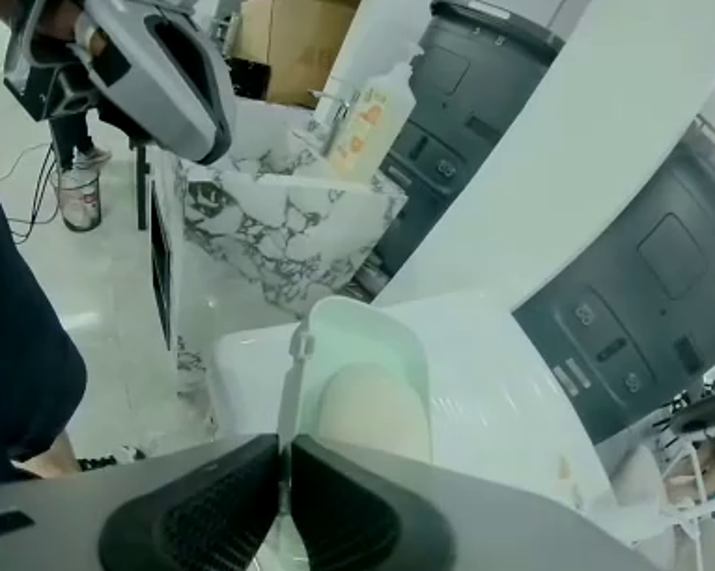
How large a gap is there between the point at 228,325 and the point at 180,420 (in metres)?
0.43

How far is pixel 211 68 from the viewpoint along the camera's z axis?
0.403ft

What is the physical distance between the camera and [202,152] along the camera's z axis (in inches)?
4.65

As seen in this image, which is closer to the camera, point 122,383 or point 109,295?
point 122,383

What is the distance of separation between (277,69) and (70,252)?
3.886 ft

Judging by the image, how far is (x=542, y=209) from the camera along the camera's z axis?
43.2 cm

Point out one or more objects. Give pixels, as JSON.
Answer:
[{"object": "pale green soap dish", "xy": [364, 336]}]

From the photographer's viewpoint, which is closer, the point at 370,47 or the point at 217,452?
the point at 217,452

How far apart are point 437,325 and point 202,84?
0.34 metres

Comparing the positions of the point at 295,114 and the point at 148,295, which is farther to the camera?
the point at 148,295

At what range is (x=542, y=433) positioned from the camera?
1.178 feet

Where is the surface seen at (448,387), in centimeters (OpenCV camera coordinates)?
(10.5, 11.1, 30.7)

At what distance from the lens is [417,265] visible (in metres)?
0.62

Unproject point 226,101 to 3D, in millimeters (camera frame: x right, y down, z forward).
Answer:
(-68, -105, 131)

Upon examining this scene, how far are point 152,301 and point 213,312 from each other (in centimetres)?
61.2

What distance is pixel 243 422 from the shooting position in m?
0.17

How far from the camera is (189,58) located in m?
0.12

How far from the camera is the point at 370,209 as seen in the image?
57.3cm
